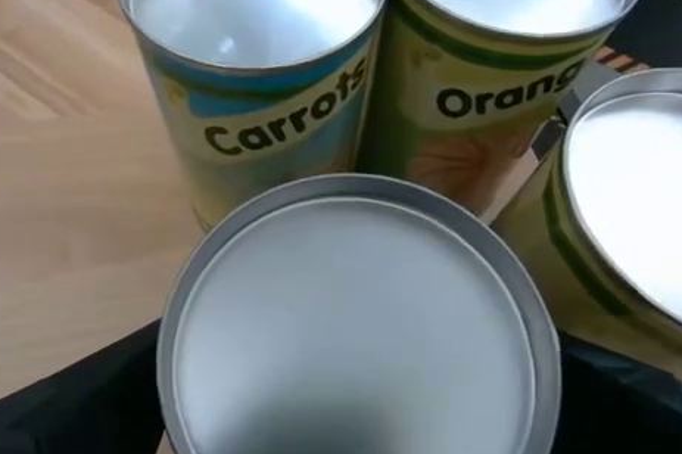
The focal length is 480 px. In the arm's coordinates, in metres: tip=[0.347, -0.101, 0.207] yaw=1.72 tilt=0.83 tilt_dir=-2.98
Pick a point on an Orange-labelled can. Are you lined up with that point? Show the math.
Orange-labelled can: pixel (507, 74)
Spot straight below the gripper: (350, 334)
Error right in the picture ≈ 0.043 m
Error up in the picture ≈ 0.066 m
Picture right, in the arm's axes = (cos(yaw), sin(yaw)) = (cos(1.72), sin(1.72)) = (-0.149, 0.989)
Picture up, in the arm's axes = (-sin(yaw), cos(yaw)) = (-0.989, -0.149)
Move = error right × picture right + error up × picture up = 0.043 × (-0.149, 0.989) + 0.066 × (-0.989, -0.149) = (-0.072, 0.033) m
Target = tip + move = (0.347, -0.101) + (-0.072, 0.033) = (0.275, -0.068) m
Distance to move = √((-0.072)² + 0.033²) = 0.079 m
Lined up (within 0.02 m)? 0.079 ≥ 0.02, so no
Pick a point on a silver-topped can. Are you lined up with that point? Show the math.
Silver-topped can: pixel (360, 347)
Spot straight below the gripper: (350, 334)
Error right in the picture ≈ 0.000 m
Error up in the picture ≈ -0.010 m
Picture right, in the arm's axes = (cos(yaw), sin(yaw)) = (cos(1.72), sin(1.72)) = (-0.149, 0.989)
Picture up, in the arm's axes = (-sin(yaw), cos(yaw)) = (-0.989, -0.149)
Move = error right × picture right + error up × picture up = 0.000 × (-0.149, 0.989) + (-0.010) × (-0.989, -0.149) = (0.010, 0.001) m
Target = tip + move = (0.347, -0.101) + (0.010, 0.001) = (0.357, -0.100) m
Distance to move = √(0.010² + 0.001²) = 0.010 m
Lined up (within 0.02 m)? 0.010 < 0.02, so yes
